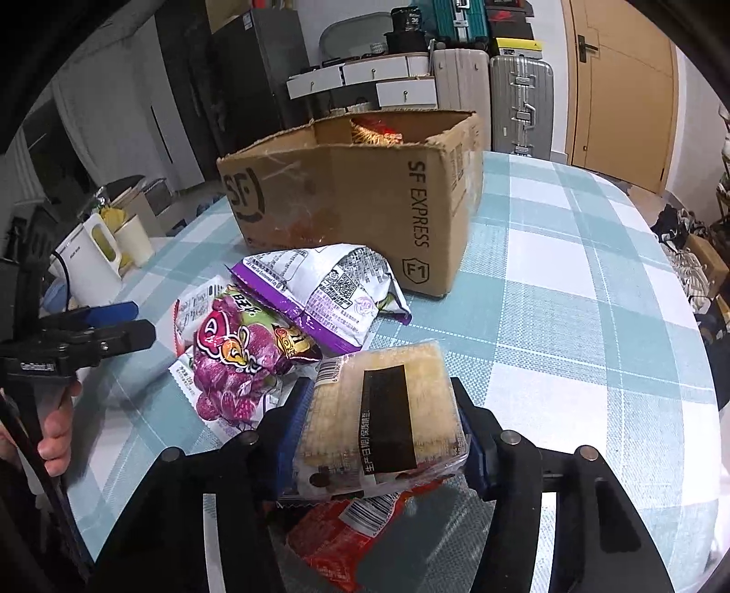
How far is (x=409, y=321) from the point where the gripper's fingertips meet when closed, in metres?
0.06

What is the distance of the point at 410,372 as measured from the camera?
0.12 meters

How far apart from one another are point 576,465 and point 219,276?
25.9cm

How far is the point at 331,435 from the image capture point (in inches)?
3.52

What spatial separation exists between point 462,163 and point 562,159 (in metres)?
2.34

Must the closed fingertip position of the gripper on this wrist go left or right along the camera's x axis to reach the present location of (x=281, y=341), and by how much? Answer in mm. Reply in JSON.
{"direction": "left", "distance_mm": 49}

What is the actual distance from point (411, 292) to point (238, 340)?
0.384ft

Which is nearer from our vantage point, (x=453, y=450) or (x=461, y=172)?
(x=453, y=450)

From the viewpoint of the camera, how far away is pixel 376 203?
5.94 inches

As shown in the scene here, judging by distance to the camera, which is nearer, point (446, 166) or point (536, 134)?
point (446, 166)

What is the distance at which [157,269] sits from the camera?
0.32 metres

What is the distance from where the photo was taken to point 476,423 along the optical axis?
0.273ft

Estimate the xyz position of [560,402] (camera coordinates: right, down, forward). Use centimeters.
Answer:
(10.0, 4.7, 12.3)

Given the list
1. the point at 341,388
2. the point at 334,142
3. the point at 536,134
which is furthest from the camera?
the point at 536,134

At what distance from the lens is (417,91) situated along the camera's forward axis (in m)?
1.26

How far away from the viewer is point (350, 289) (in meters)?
0.15

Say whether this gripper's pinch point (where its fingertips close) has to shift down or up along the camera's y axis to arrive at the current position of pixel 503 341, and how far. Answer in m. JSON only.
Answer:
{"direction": "up", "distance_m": 0.021}

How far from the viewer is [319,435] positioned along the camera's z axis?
0.09 metres

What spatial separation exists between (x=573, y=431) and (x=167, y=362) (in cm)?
29.4

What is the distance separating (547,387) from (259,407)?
0.507 feet

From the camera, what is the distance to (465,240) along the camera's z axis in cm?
20.8

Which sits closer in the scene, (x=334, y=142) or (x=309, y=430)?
(x=309, y=430)

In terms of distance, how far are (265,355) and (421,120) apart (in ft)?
0.84

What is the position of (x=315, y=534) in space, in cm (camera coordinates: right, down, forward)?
(-2.2, 8.1, 7.8)

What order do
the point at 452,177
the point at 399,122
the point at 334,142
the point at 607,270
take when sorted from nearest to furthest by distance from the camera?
the point at 452,177, the point at 607,270, the point at 399,122, the point at 334,142

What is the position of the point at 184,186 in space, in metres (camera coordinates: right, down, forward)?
(-2.330, -1.564, 2.537)

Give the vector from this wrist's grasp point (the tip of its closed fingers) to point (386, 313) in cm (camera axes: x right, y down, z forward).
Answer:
(0.6, -3.8, 5.5)
